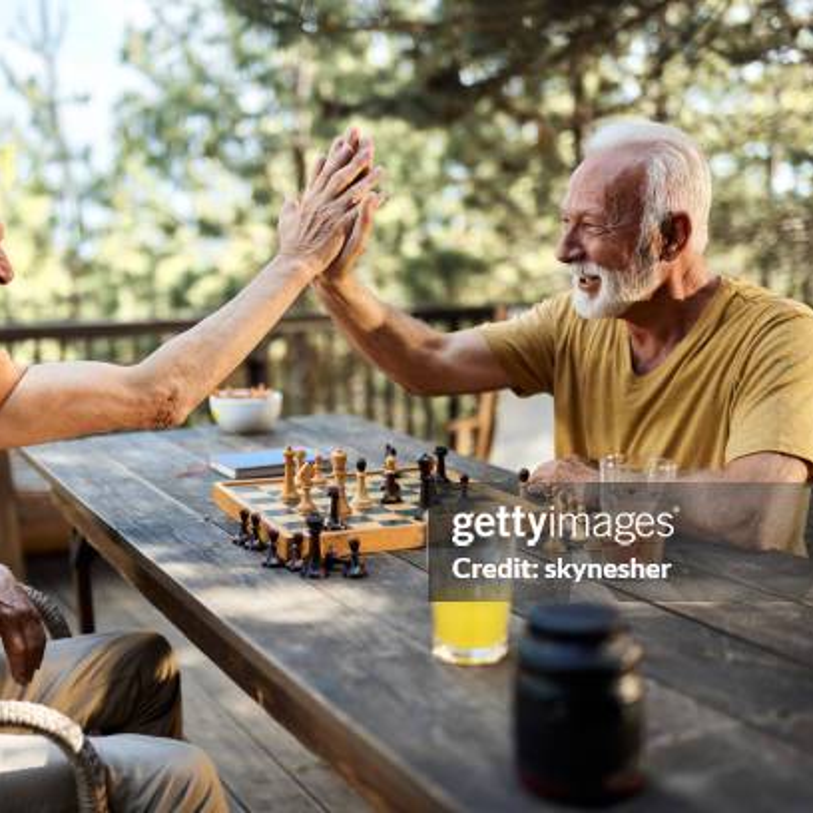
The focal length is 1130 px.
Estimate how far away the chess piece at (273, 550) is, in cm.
166.4
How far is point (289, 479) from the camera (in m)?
1.968
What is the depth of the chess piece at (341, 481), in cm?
198.8
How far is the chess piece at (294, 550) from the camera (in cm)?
164.1
